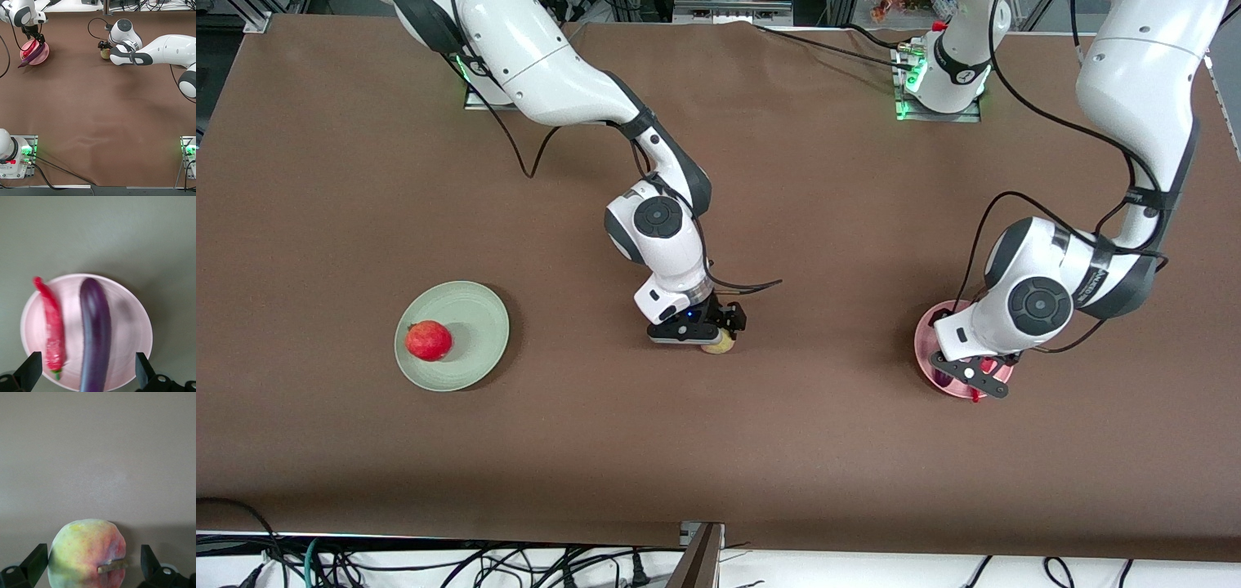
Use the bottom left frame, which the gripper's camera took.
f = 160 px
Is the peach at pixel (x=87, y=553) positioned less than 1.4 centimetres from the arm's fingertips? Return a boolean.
false

